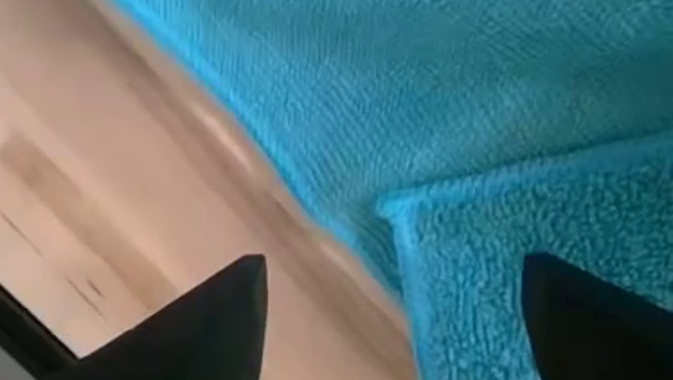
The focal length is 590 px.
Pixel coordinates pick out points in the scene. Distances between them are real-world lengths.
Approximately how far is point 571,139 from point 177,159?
9.4cm

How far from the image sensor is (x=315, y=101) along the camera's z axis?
0.134 m

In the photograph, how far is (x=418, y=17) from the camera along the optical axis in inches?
4.72

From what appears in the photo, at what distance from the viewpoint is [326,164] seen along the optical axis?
138 millimetres

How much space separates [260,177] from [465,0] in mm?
64

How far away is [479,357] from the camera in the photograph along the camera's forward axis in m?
0.133

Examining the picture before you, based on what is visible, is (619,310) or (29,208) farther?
(29,208)

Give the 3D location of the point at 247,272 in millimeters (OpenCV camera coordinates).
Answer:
(-14, 13, 96)

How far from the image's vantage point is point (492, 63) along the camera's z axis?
0.122 meters

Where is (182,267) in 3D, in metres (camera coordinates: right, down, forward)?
(-0.043, 0.021, 0.163)

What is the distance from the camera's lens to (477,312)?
13.2 cm

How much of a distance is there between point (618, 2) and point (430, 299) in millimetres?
73

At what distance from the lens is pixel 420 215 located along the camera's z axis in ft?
0.436

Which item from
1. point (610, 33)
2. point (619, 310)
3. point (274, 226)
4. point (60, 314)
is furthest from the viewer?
point (60, 314)

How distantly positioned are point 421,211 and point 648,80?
0.054m

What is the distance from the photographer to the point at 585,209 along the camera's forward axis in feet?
0.399

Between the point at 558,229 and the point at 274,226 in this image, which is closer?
the point at 558,229

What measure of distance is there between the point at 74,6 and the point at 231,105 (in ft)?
0.145

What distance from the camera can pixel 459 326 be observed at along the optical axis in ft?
0.439

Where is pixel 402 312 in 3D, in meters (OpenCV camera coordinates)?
(0.017, 0.032, 0.153)

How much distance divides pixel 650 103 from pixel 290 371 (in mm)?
117

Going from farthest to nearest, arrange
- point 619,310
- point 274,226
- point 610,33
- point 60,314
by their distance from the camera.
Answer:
point 60,314 > point 274,226 > point 610,33 > point 619,310

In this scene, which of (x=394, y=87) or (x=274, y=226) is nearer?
(x=394, y=87)
